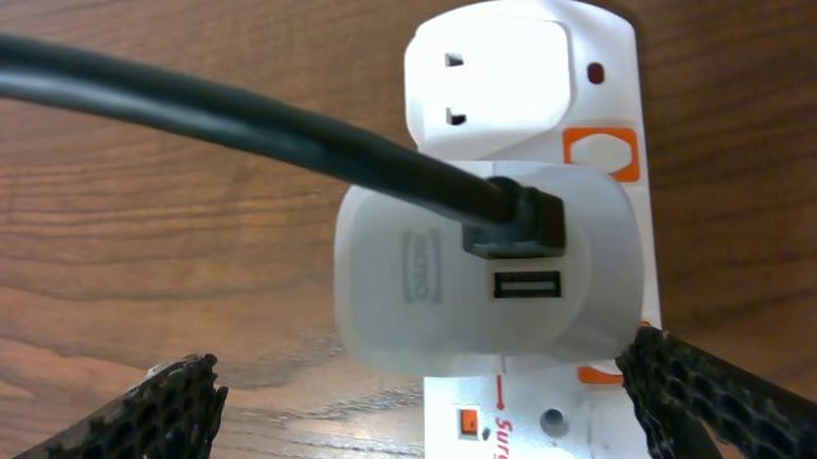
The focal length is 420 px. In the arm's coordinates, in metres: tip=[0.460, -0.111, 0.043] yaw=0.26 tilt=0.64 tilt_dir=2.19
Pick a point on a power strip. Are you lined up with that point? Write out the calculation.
Power strip: at (524, 91)
Spot straight below the gripper: (403, 379)
Error right in the image ≈ 0.030 m
Error up in the image ≈ 0.077 m
Image right, in the arm's axes = (cos(yaw), sin(yaw)) = (cos(0.26), sin(0.26)) = (0.966, 0.257)
Image up, in the arm's axes = (-sin(yaw), cos(yaw)) = (-0.257, 0.966)
Move = error right × image right + error up × image up = 0.030 × (0.966, 0.257) + 0.077 × (-0.257, 0.966) = (0.009, 0.082) m
New position = tip + move = (0.460, -0.111) + (0.009, 0.082) = (0.469, -0.029) m
Length of the move = √(0.009² + 0.082²) = 0.082 m
Lined up (within 0.02 m)? 0.082 ≥ 0.02, so no
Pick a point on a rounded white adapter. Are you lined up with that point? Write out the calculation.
Rounded white adapter: at (443, 310)
Spot straight below the gripper: (403, 379)
Error right in the image ≈ 0.010 m
Error up in the image ≈ 0.016 m
Image right, in the arm's axes = (cos(yaw), sin(yaw)) = (cos(0.26), sin(0.26)) = (0.966, 0.257)
Image up, in the arm's axes = (-sin(yaw), cos(yaw)) = (-0.257, 0.966)
Move = error right × image right + error up × image up = 0.010 × (0.966, 0.257) + 0.016 × (-0.257, 0.966) = (0.006, 0.018) m
New position = tip + move = (0.460, -0.111) + (0.006, 0.018) = (0.466, -0.093) m
Length of the move = √(0.006² + 0.018²) = 0.019 m
Lined up (within 0.02 m)? 0.019 < 0.02, so yes
